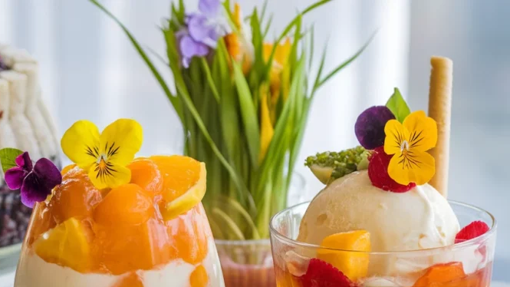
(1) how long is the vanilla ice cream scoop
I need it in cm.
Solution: 6.5
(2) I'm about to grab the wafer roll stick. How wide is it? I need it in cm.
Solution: 0.9
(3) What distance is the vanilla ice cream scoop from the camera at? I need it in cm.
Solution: 63.6
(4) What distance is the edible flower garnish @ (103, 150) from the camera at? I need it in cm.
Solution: 59.6
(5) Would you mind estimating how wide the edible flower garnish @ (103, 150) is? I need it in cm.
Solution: 3.0
